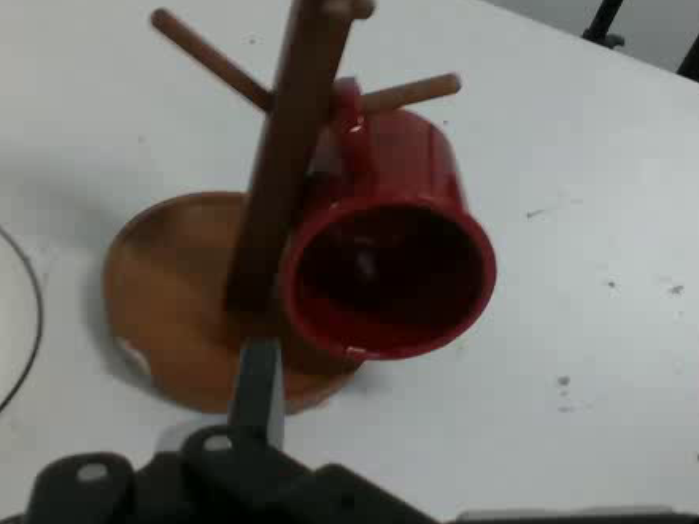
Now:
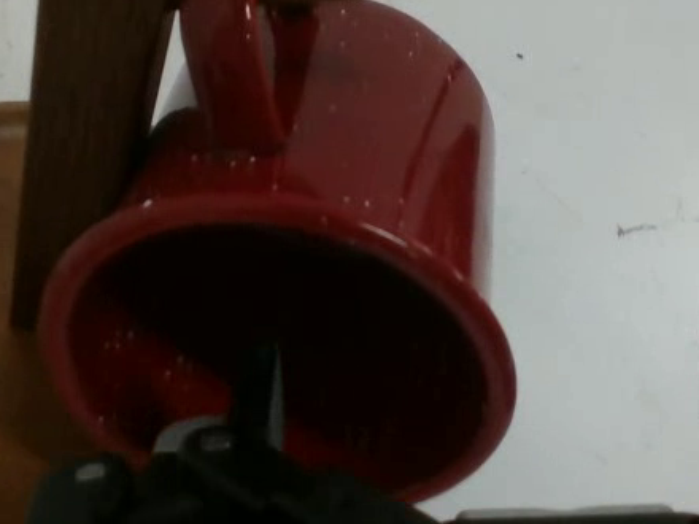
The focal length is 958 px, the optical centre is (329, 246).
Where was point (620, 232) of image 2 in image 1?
[528, 215]
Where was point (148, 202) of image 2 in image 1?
[334, 204]
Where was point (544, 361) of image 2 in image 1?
[497, 293]
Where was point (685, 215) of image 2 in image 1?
[563, 202]
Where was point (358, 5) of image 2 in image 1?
[382, 109]
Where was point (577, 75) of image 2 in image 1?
[482, 128]
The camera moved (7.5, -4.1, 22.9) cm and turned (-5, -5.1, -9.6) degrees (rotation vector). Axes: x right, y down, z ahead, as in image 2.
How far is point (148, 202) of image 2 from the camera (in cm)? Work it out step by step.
Match in image 1: (334, 204)
Lens distortion: small
With the camera's turn undone = (334, 204) rotated by (5, 5.1, 9.6) degrees = (434, 128)
Shift in x = 434 − 148 = 286 px
Pixels from centre = 434 − 329 = 105 px
Depth = (focal length × move right − pixels from centre × move ahead) ÷ shift = (958 × 7.5 − 105 × 22.9) ÷ 286 = (7185 − 2404.5) ÷ 286 = 4780.5 ÷ 286 = 16.7 cm
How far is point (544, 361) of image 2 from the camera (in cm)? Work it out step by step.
Match in image 1: (497, 293)
Lens distortion: small
With the camera's turn undone = (497, 293) rotated by (5, 5.1, 9.6) degrees = (582, 245)
Shift in y = 245 − 361 = -116 px
Pixels from centre = 245 − 246 = -1 px
Depth = (focal length × move down − pixels from centre × move ahead) ÷ shift = (958 × (-4.1) − (-1) × 22.9) ÷ (-116) = (-3927.8 − (-22.9)) ÷ (-116) = -3904.9 ÷ (-116) = 33.7 cm
